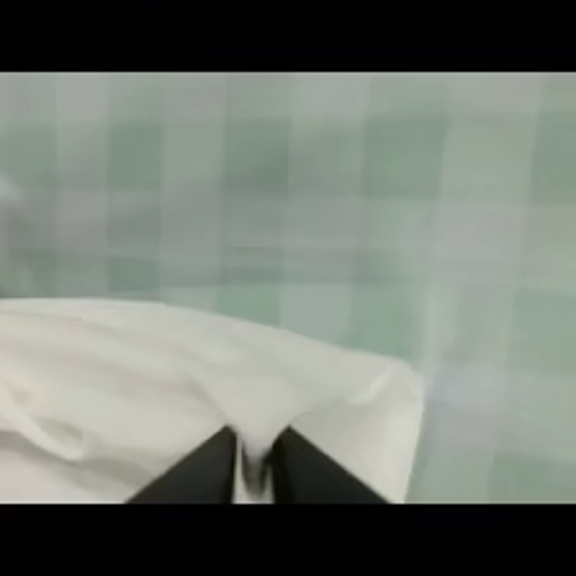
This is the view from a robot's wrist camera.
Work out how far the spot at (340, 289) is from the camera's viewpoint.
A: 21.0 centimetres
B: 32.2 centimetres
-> B: 32.2 centimetres
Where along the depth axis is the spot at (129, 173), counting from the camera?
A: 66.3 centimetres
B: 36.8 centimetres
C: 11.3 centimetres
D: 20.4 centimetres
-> B: 36.8 centimetres
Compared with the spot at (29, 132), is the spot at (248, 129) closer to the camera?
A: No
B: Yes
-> B: Yes
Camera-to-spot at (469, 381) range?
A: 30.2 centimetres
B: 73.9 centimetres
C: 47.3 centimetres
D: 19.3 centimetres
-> A: 30.2 centimetres
